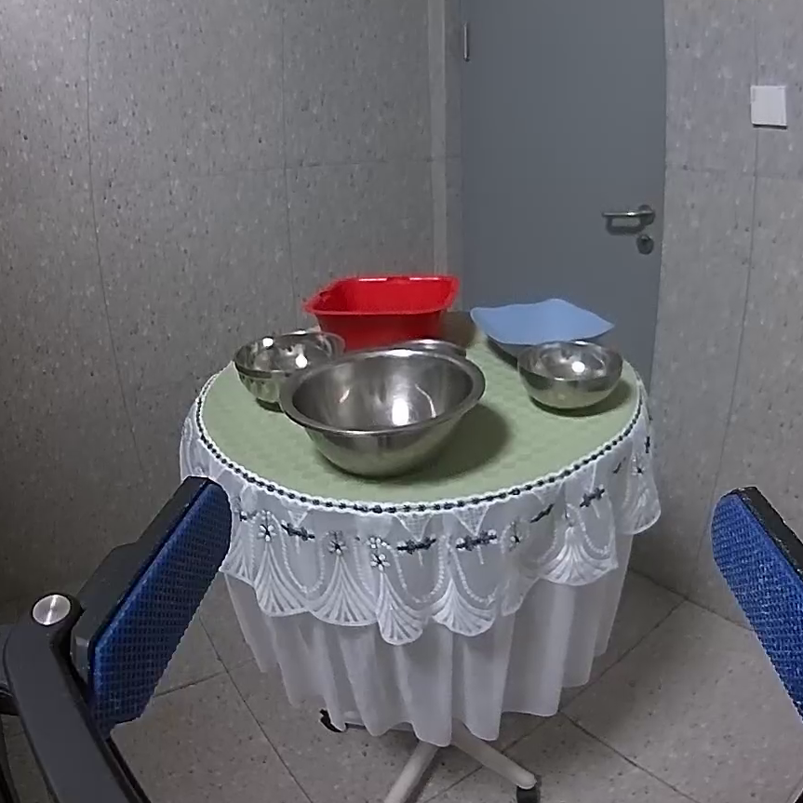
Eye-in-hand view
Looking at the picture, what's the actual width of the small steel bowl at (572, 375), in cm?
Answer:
12.4 centimetres or so.
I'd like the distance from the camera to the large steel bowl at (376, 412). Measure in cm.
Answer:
Maybe 65.3 centimetres.
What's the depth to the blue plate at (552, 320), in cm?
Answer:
It's roughly 88.4 centimetres from the lens.
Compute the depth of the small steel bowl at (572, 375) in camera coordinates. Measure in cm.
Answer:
It's roughly 71.5 centimetres from the lens.
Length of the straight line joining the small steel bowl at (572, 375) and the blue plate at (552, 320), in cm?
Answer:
About 18.2 centimetres.
